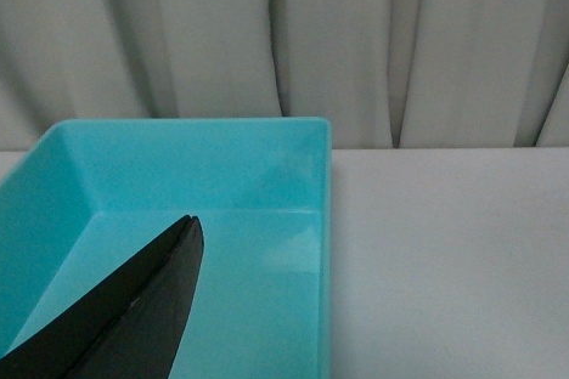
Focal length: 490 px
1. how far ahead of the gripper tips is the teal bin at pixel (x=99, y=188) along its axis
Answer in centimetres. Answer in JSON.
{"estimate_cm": 28.4}
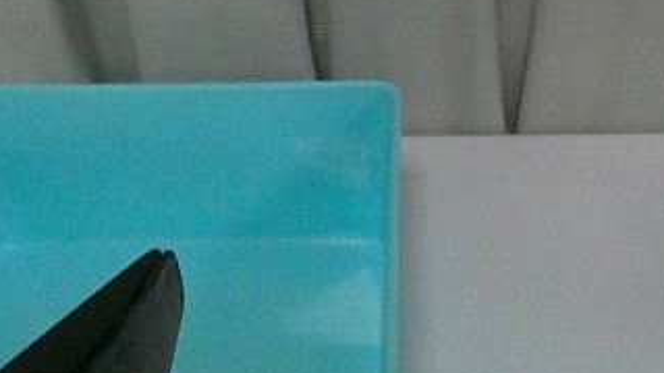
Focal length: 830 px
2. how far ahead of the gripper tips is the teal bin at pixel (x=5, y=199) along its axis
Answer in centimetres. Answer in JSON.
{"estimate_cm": 28.3}
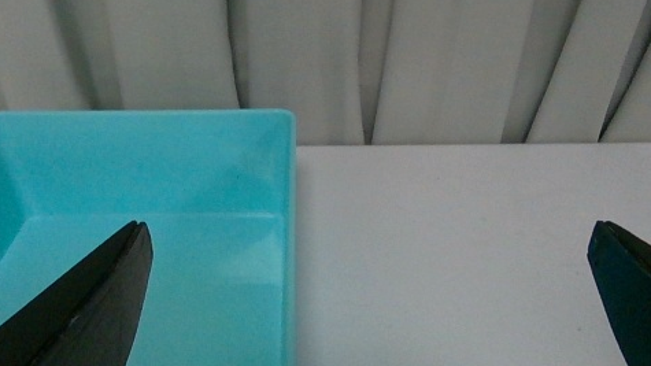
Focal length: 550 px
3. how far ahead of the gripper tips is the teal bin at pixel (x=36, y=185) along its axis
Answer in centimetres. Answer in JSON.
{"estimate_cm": 28.3}
